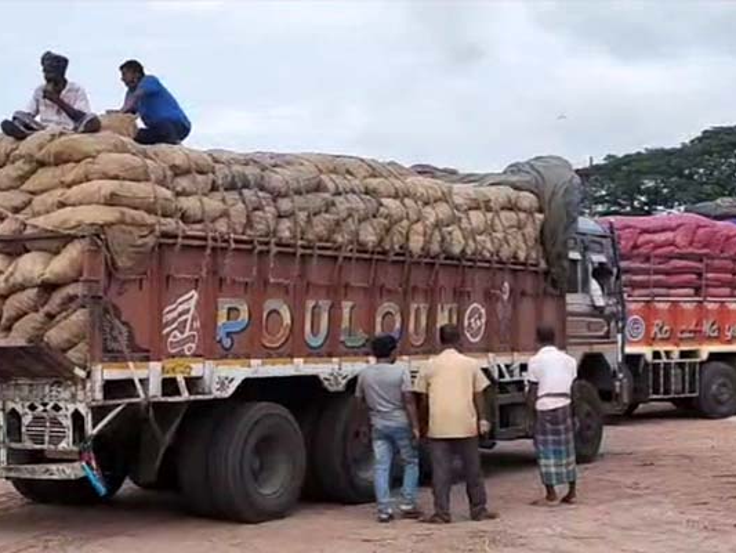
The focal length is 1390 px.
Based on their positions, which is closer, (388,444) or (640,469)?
(388,444)

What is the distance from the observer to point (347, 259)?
1153cm

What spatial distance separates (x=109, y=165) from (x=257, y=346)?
202cm

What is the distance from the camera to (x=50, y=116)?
1053 cm

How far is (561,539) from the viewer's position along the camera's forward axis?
9.71m

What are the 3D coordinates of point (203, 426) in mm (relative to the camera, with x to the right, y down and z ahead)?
(-1221, 1114, 10297)

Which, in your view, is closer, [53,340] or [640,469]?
[53,340]

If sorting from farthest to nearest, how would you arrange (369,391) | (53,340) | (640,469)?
(640,469) → (369,391) → (53,340)

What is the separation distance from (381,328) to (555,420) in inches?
65.8

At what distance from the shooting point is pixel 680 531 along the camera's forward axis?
10029 millimetres

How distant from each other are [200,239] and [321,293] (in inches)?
61.6

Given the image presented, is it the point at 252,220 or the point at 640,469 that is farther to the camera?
the point at 640,469

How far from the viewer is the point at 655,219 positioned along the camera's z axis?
2031cm

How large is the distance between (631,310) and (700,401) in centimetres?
219

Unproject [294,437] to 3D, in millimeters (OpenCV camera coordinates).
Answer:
(-571, 1255, 10830)

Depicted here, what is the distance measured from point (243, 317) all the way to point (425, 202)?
273cm

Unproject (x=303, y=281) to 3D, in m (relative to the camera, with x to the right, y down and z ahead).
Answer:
(-0.52, 0.04, 11.06)

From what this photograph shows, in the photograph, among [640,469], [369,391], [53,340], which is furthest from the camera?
[640,469]

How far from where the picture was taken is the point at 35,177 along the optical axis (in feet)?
31.6

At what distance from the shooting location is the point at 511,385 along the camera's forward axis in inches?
544

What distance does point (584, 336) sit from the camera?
14926mm

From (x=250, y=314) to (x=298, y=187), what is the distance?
1218mm

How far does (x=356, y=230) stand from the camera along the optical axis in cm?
1159
